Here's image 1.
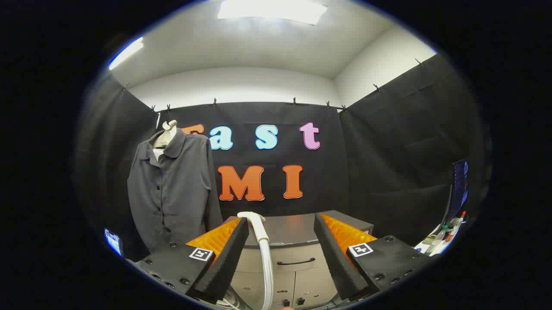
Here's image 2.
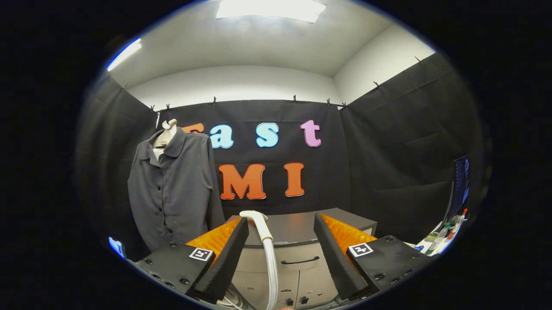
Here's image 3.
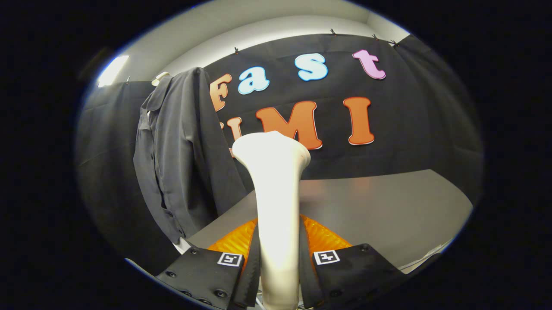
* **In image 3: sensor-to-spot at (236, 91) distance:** 89.4 cm
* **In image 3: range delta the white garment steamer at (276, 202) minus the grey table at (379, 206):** -7.8 cm
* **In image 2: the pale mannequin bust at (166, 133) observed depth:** 47.4 cm
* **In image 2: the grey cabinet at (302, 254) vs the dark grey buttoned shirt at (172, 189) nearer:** the grey cabinet
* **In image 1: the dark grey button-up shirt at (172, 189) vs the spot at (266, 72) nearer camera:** the dark grey button-up shirt at (172, 189)
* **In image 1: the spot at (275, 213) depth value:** 114.3 cm
